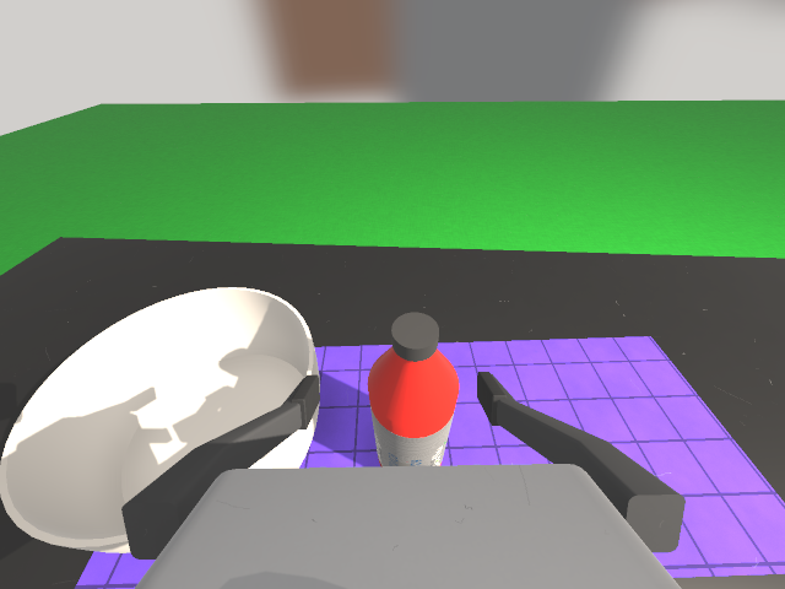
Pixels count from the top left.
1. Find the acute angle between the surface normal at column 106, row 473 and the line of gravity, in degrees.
74 deg
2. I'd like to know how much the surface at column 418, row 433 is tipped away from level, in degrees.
90 deg
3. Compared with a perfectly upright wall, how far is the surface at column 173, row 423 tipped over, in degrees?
90 deg
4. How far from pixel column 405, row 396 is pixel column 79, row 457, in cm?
32.2 centimeters
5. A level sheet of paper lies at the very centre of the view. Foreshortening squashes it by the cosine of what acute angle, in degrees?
47 deg
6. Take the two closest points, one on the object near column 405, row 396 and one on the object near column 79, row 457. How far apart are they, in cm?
5.6 centimeters
